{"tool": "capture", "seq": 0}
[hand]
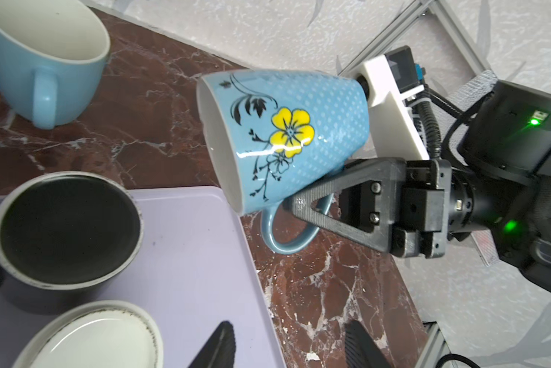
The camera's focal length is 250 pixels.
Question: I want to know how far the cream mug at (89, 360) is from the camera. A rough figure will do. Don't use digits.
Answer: Six inches.

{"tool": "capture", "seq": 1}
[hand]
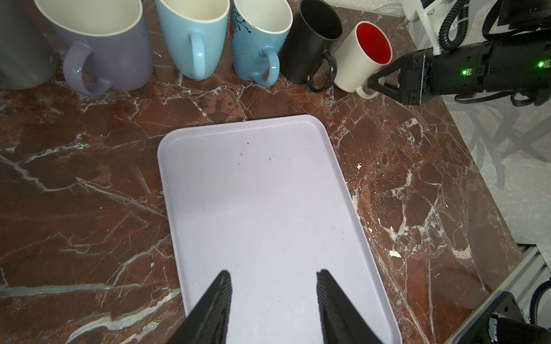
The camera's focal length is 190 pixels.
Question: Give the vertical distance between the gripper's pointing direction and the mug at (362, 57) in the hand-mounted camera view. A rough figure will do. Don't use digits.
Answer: Four inches up.

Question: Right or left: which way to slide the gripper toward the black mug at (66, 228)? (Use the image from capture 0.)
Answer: Left.

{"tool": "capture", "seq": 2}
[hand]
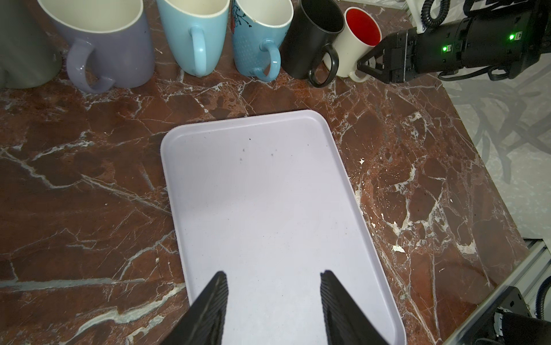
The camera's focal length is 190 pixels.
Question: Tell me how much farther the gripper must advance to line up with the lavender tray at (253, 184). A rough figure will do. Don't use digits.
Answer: Seven inches.

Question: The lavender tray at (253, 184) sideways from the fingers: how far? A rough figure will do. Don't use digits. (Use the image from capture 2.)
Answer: One inch to the left.

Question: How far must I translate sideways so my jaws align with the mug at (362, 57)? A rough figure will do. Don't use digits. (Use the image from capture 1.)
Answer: Six inches to the right.

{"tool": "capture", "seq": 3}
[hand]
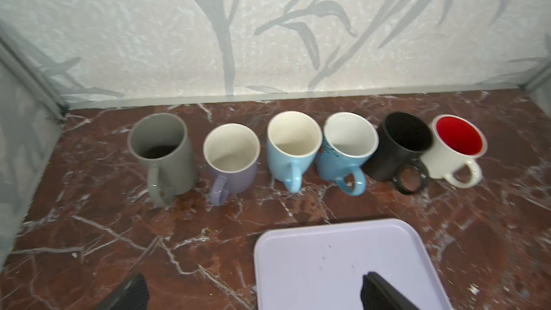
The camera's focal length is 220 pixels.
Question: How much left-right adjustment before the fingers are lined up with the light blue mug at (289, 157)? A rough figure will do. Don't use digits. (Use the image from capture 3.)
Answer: Two inches to the right.

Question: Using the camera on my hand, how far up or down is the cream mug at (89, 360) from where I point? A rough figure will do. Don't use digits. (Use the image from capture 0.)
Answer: Three inches down.

